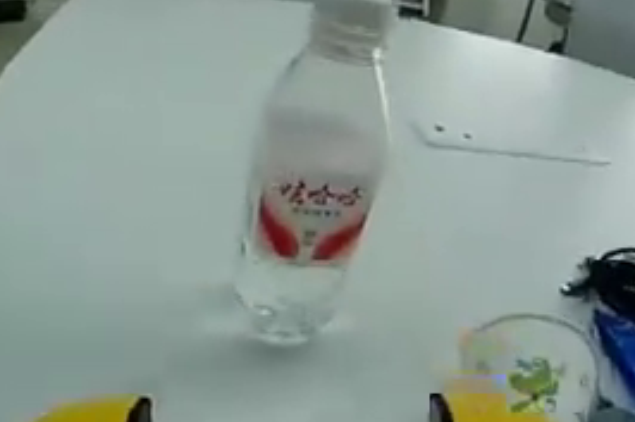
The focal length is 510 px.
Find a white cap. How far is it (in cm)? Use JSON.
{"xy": [354, 15], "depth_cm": 17.4}
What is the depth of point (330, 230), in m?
0.21
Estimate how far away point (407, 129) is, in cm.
52.0
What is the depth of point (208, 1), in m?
0.86
